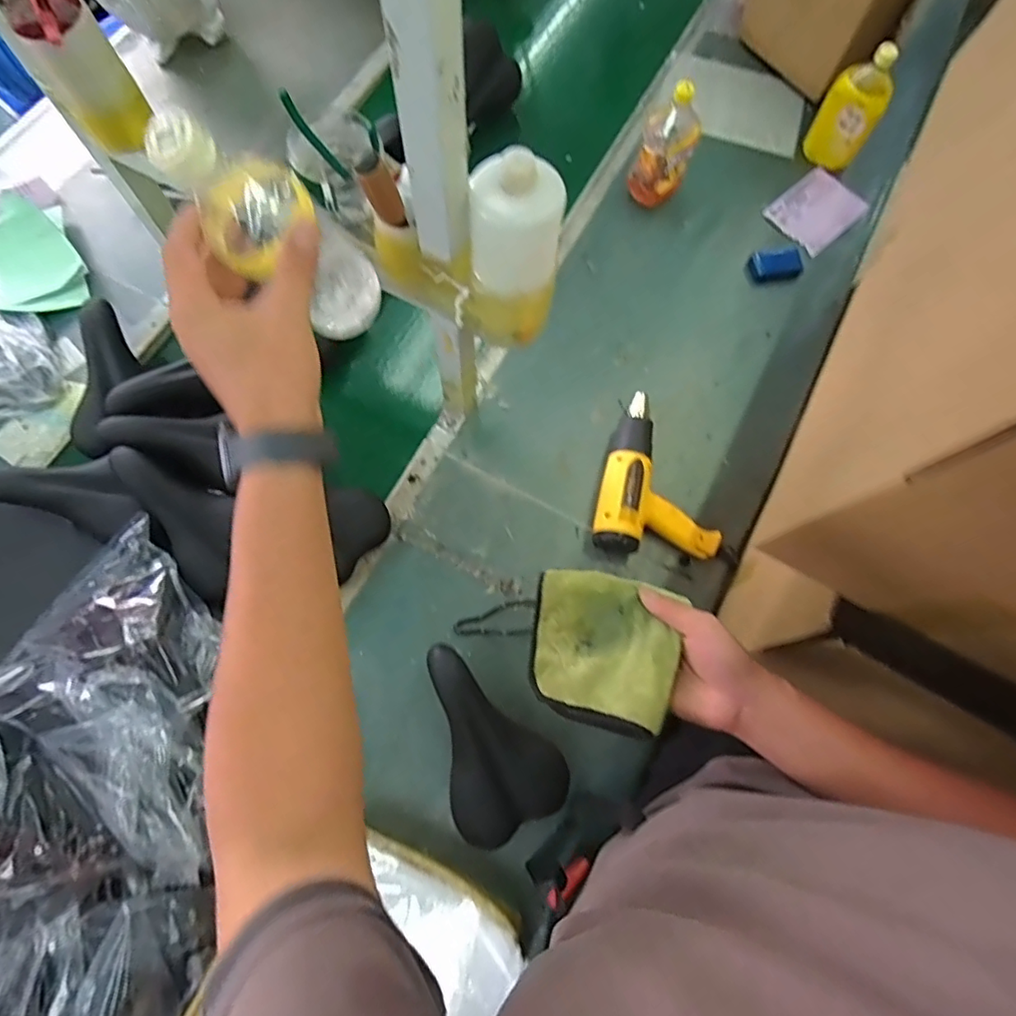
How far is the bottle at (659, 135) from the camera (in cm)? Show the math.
Endpoints: (692, 80), (640, 206)
Actual size ~ 25.4 cm
Size in pixels = sqrt((692 - 640)**2 + (206 - 80)**2) = 136 px
Focal length ~ 560 px
Depth = focal length * actual size / size in pixels = 560 * 25.4 / 136 = 104.6 cm
